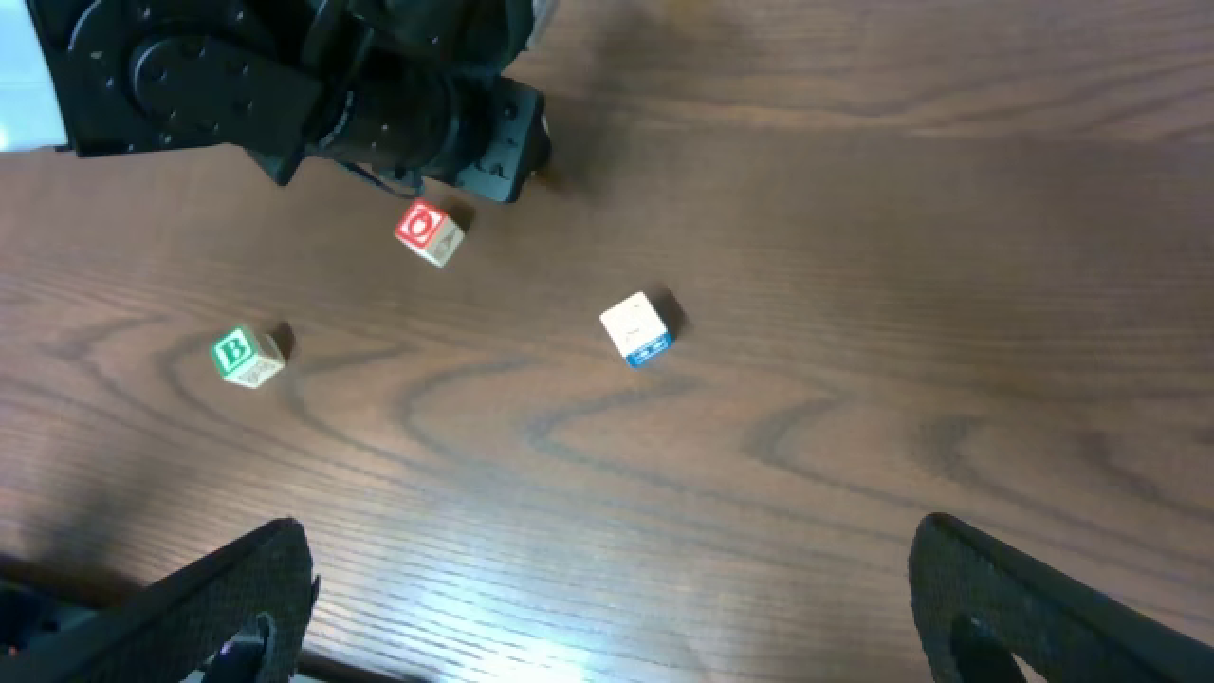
The real-world width of the cube at (427, 230) is close to 4.0 centimetres.
The distance from the camera to the cube at (427, 230) is 41.6 centimetres.
